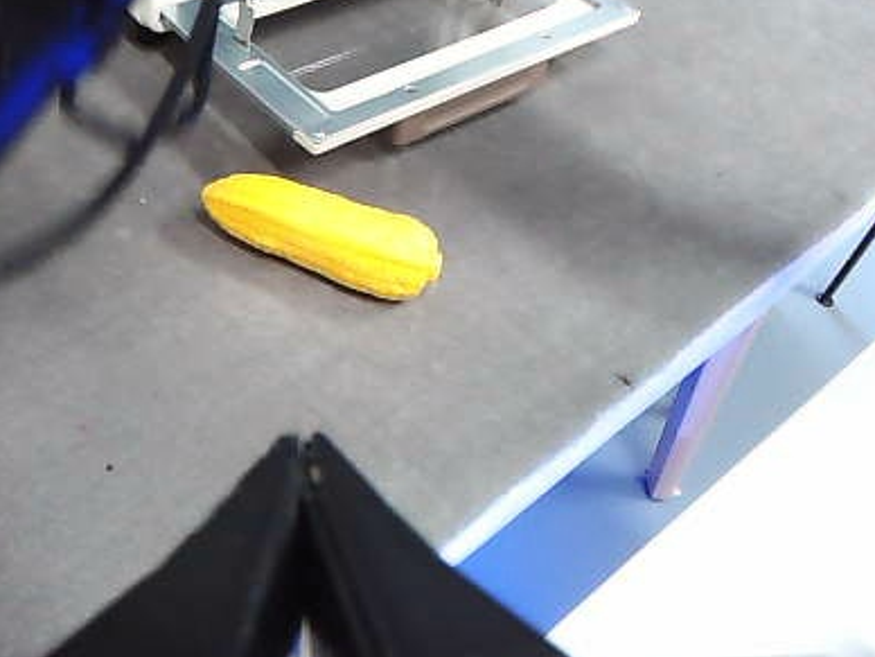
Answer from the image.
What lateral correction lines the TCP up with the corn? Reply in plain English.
For the fingers to line up with the corn, the hand should shift 41mm to the right.
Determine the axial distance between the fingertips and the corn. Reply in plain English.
In the pointing direction, the distance still to close between the jaws and the corn is 386mm.
